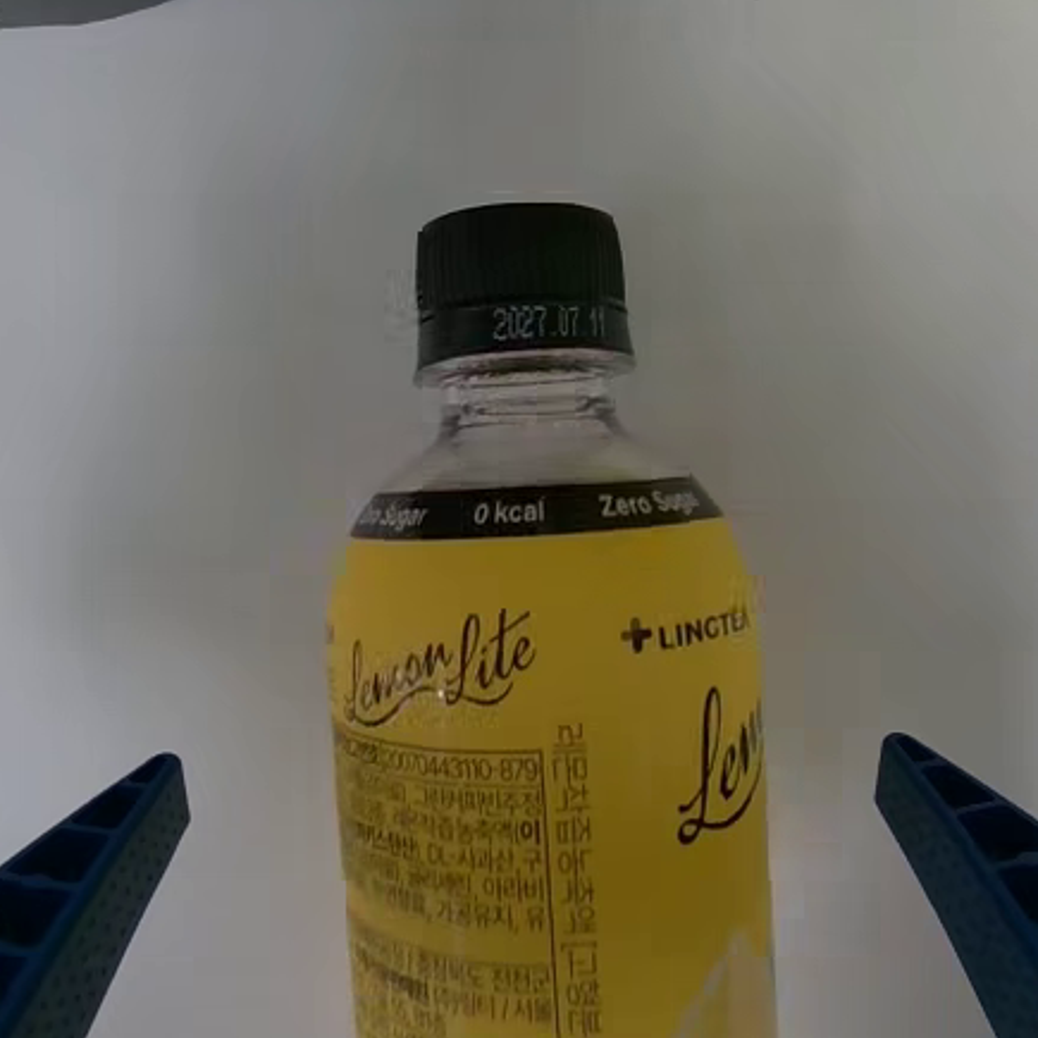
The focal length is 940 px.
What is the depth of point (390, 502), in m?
0.12
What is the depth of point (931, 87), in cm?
16.4
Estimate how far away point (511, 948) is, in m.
0.11
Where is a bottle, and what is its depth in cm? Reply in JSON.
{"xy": [547, 707], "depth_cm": 11.0}
